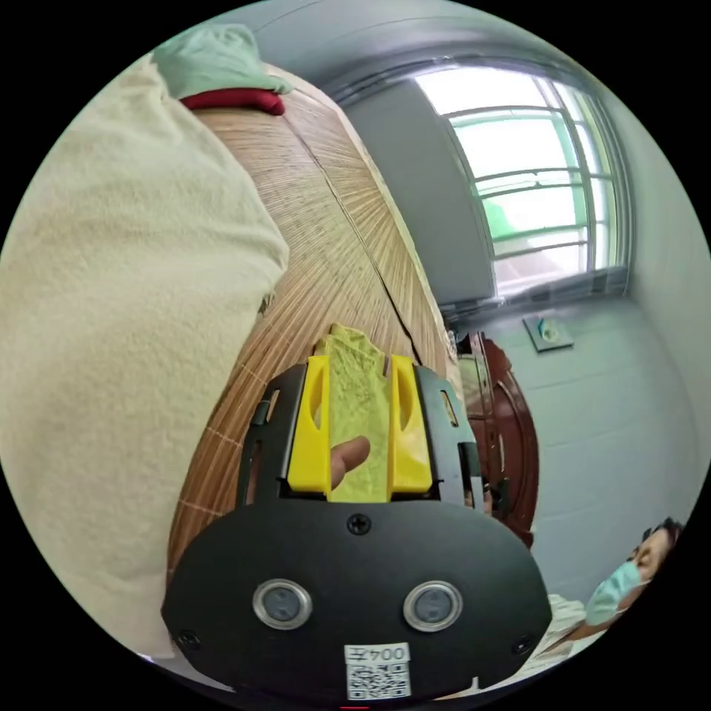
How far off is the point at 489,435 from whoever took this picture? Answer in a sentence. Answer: It's roughly 153.0 cm from the lens.
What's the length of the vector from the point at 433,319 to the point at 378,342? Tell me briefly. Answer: approx 109.6 cm
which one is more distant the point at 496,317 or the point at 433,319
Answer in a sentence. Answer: The point at 496,317 is the farther one.
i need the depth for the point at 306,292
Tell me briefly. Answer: 34.9 cm from the camera.
